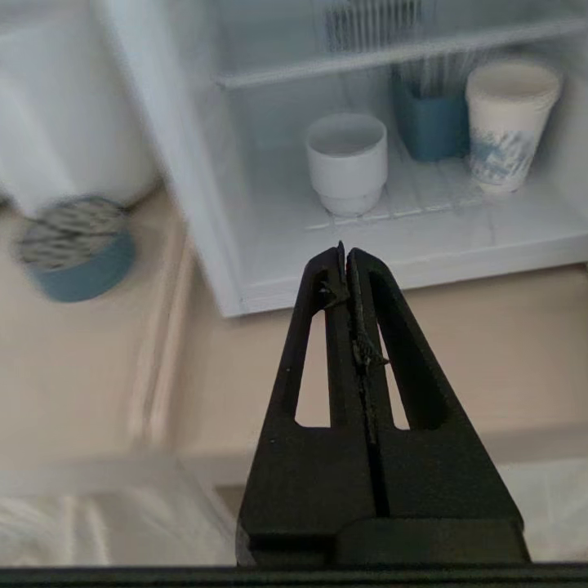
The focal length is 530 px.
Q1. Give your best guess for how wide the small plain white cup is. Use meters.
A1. 0.069 metres

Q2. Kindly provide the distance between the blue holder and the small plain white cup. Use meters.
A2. 0.106 metres

